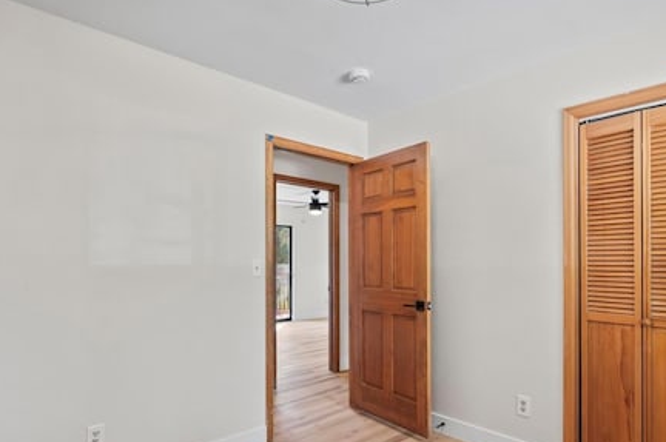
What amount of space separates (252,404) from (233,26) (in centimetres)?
226

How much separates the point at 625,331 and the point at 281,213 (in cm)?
722

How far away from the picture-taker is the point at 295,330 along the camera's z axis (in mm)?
7318

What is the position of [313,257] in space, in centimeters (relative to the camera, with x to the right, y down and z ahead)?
(-39, 87, 908)

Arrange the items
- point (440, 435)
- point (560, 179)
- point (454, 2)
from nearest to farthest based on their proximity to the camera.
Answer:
point (454, 2) → point (560, 179) → point (440, 435)

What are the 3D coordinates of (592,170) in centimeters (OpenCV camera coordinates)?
(146, -28, 221)

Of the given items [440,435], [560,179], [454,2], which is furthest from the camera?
[440,435]

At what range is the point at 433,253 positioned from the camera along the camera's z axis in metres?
3.01

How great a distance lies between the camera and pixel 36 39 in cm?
218

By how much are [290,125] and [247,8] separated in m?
1.05

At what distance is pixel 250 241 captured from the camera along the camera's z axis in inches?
110

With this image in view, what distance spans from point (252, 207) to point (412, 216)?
1.13 metres

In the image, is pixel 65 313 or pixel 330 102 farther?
pixel 330 102

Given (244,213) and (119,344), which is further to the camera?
(244,213)

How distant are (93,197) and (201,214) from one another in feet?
1.86

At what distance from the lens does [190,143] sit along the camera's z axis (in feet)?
8.56

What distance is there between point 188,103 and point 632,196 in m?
2.57

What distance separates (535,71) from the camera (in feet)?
8.27

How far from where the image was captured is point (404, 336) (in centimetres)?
289

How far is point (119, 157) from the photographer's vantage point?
235cm

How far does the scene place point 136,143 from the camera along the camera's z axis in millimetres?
2418

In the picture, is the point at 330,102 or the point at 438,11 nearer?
the point at 438,11

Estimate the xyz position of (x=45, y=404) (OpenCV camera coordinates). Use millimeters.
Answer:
(-1384, 901, 2005)
